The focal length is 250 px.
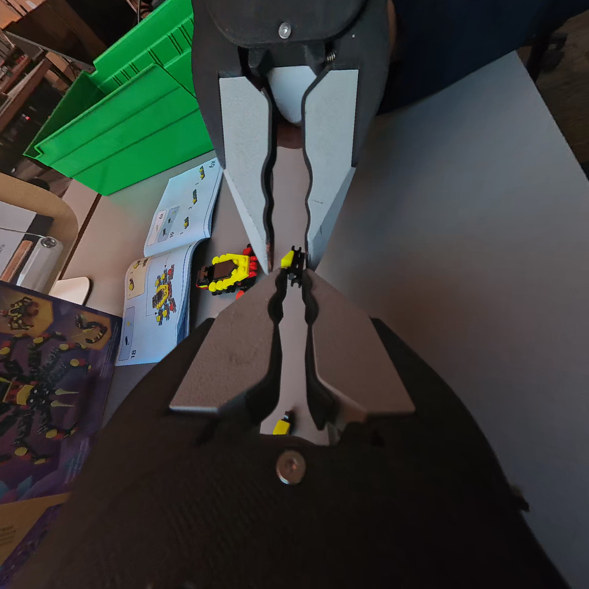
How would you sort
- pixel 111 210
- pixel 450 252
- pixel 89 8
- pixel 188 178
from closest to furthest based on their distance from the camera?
pixel 450 252 < pixel 188 178 < pixel 111 210 < pixel 89 8

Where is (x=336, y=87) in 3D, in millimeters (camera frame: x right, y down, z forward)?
(20, -98, 116)

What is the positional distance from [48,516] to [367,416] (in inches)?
10.52

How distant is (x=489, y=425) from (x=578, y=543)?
0.043 m

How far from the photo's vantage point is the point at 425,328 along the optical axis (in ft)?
0.479

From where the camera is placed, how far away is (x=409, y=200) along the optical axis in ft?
0.601

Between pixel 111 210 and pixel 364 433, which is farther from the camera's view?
pixel 111 210

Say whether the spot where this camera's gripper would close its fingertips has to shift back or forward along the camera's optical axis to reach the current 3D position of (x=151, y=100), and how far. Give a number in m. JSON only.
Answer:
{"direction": "forward", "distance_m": 0.123}

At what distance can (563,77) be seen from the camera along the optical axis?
0.902 m

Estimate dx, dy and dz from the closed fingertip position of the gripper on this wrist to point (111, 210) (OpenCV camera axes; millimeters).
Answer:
(-298, -122, 251)

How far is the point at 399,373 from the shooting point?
0.074 m

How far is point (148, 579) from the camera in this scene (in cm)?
3.7

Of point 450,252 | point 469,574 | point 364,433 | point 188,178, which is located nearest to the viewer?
point 469,574

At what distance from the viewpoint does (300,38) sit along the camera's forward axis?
0.358 feet

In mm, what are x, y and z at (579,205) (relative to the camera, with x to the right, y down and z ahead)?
(159, -50, 137)

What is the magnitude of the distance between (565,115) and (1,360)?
58.08 inches

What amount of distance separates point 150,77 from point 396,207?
0.923ft

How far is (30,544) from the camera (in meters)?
0.171

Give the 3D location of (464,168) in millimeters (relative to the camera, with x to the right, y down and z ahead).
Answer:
(120, -89, 175)

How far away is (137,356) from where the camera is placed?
238 mm

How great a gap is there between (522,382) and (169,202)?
38.5cm

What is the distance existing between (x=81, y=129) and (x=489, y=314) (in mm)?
470

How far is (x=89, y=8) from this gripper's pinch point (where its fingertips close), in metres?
1.020

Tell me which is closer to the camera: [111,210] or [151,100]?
[151,100]

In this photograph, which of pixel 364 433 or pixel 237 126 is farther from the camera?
pixel 237 126

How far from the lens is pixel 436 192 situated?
0.580ft

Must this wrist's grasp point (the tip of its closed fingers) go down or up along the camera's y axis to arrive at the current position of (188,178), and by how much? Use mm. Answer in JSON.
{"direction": "up", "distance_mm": 142}
